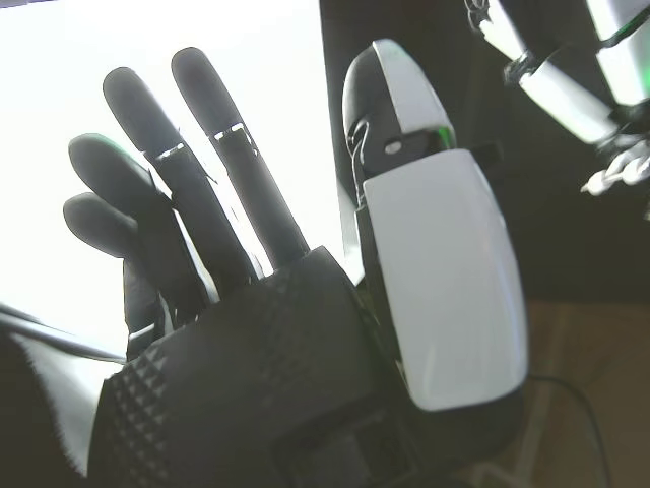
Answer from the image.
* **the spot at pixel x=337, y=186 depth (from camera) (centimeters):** 68.4
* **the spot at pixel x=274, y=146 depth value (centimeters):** 53.1
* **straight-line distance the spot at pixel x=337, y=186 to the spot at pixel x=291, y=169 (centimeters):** 13.4
